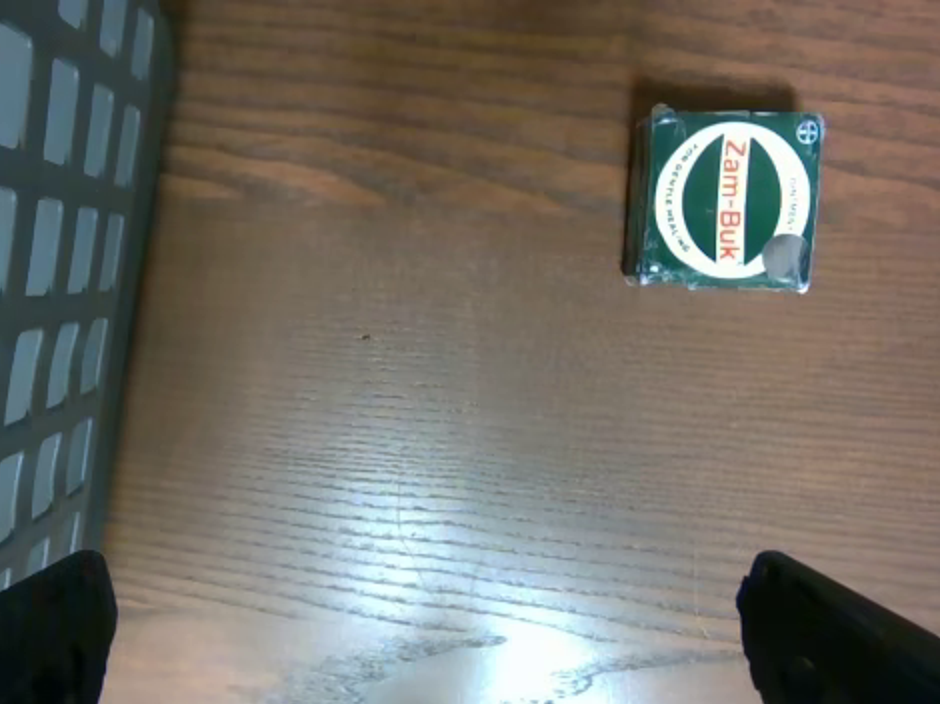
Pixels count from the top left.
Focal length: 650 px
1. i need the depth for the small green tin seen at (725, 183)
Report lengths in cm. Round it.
23 cm
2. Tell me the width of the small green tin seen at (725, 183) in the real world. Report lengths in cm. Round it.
6 cm
